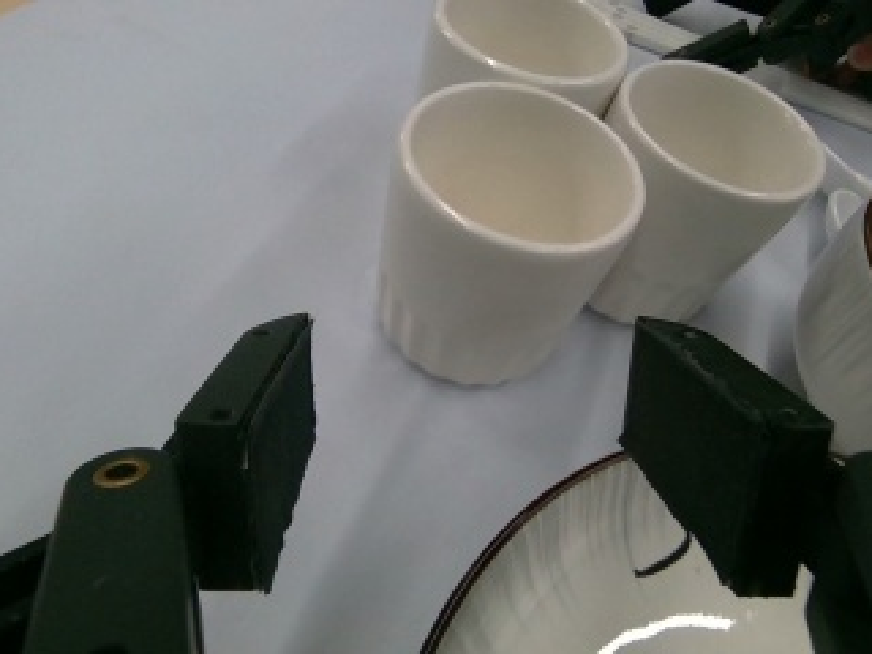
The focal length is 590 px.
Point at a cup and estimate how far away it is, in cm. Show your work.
Location: (519, 183)
Endpoints: (423, 368), (558, 98)
Apparent size = √((558 - 423)² + (368 - 98)²) = 302 px
Actual size ≈ 8.4 cm
Distance from the camera = focal length × actual size / apparent size = 590 × 8.4 / 302 = 16.4 cm
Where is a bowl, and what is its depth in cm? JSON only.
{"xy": [554, 592], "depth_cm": 13.0}
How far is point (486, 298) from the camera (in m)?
0.143
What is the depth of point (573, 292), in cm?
14.6
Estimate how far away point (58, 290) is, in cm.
18.0
